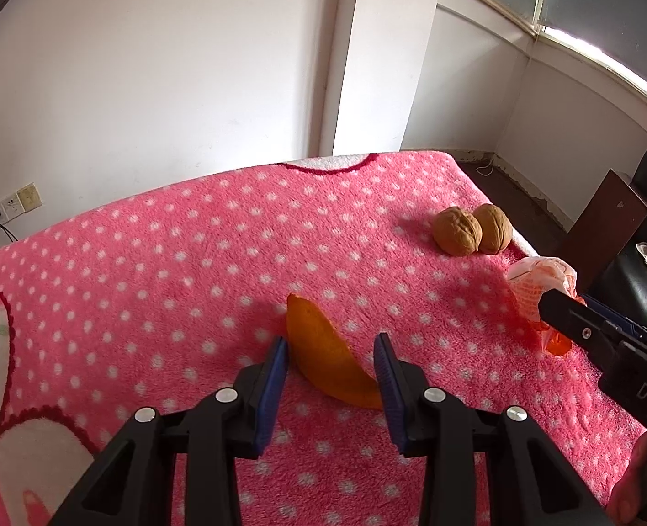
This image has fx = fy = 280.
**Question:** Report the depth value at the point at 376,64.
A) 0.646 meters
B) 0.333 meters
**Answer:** A) 0.646 meters

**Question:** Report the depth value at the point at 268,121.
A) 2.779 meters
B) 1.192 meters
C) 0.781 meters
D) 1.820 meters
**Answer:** C) 0.781 meters

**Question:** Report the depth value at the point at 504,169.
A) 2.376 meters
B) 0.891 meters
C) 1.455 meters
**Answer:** C) 1.455 meters

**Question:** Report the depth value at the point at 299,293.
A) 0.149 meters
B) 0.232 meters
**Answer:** A) 0.149 meters

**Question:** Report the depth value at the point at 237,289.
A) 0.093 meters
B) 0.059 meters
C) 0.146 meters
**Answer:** C) 0.146 meters

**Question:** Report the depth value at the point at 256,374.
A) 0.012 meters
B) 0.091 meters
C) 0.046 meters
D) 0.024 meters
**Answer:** B) 0.091 meters

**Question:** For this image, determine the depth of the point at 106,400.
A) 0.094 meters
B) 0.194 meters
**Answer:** A) 0.094 meters

